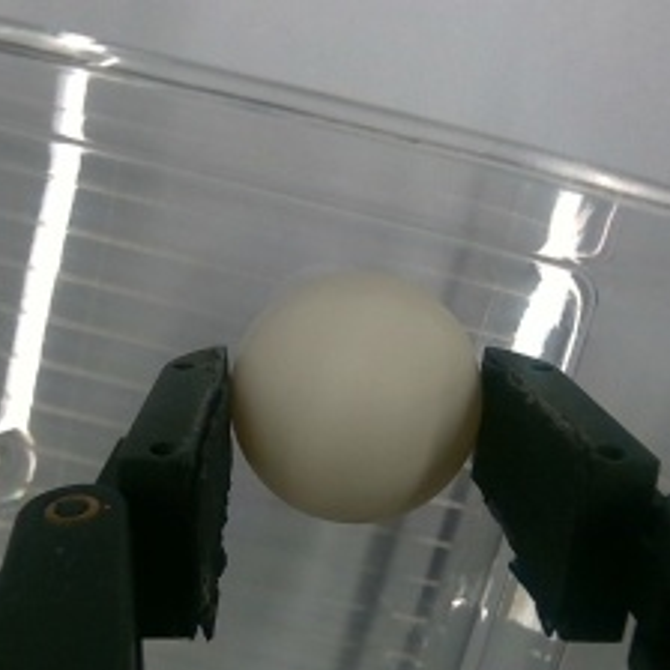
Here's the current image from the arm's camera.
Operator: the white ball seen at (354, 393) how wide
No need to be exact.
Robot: Around 4 centimeters, I'd say.
